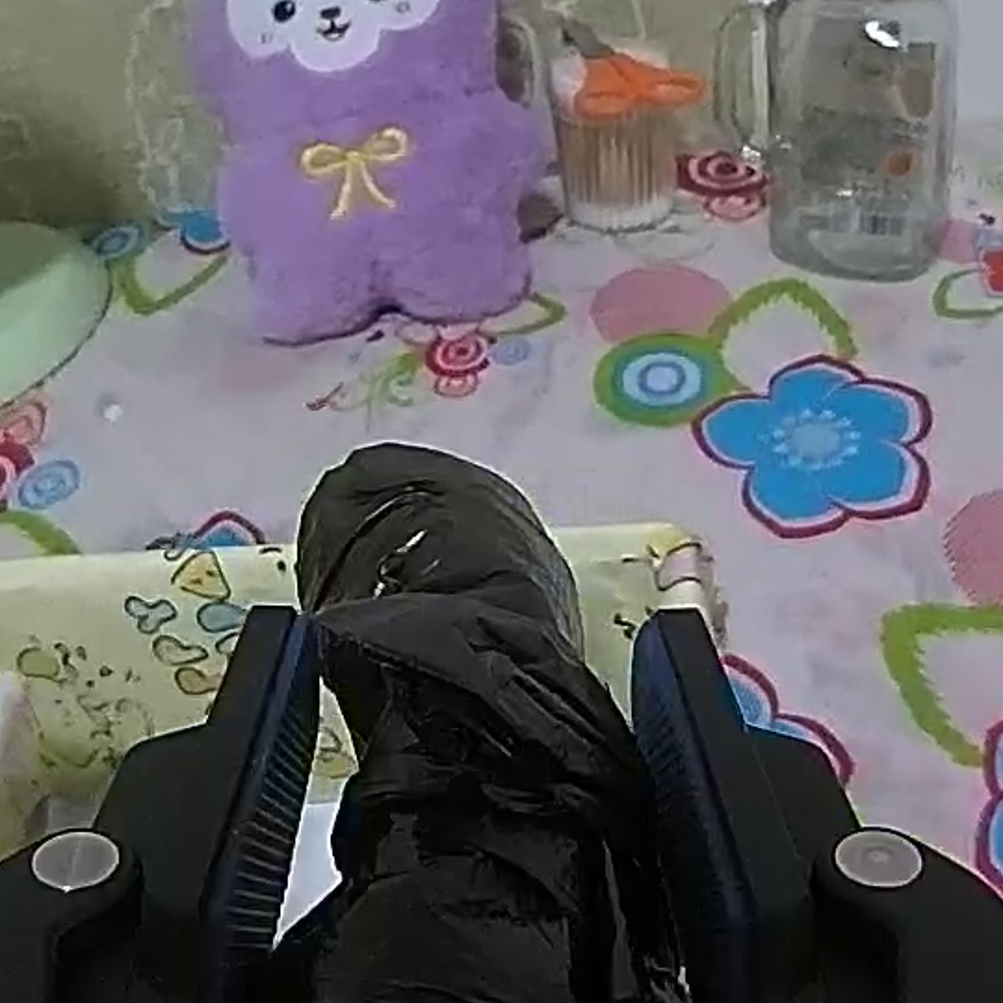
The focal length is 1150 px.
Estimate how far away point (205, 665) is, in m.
0.253
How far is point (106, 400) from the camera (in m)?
0.474
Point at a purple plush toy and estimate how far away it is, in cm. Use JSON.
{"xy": [381, 158], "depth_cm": 45.1}
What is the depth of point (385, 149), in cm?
45.1
